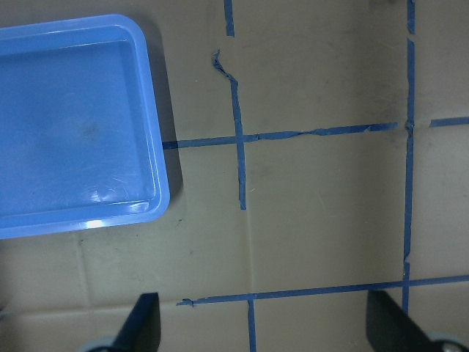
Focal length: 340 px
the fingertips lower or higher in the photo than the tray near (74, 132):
lower
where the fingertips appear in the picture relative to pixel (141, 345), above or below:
above
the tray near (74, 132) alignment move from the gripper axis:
left 23 centimeters, up 9 centimeters
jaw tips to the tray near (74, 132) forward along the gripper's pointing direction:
31 centimeters
